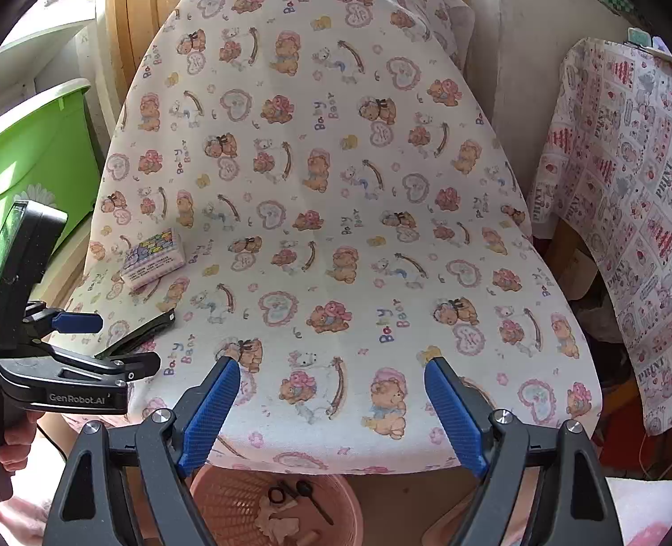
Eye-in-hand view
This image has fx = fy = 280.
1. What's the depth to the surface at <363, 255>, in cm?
Approximately 25.7cm
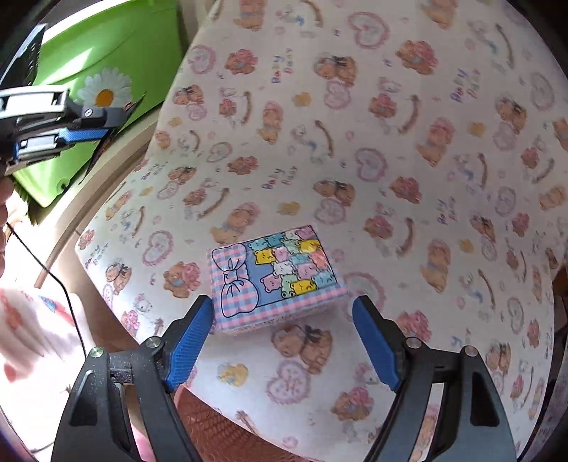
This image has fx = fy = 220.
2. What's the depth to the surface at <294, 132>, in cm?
Approximately 20.8cm
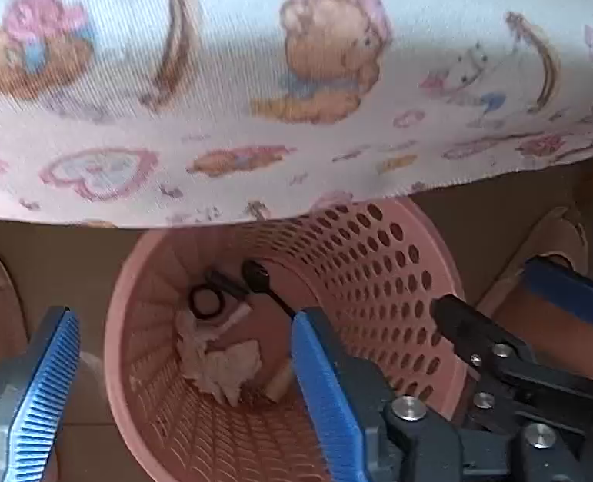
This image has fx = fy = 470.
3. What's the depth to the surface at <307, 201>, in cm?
Approximately 19.5cm
